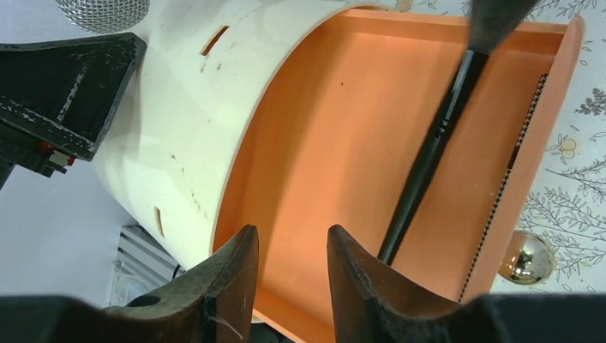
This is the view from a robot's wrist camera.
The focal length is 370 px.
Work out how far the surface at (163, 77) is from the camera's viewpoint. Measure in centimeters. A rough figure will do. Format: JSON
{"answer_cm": 22}

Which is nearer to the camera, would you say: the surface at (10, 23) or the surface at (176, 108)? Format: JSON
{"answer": "surface at (176, 108)"}

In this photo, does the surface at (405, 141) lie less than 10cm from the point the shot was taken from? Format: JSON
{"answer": false}

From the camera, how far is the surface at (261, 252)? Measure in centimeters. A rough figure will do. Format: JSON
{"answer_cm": 25}

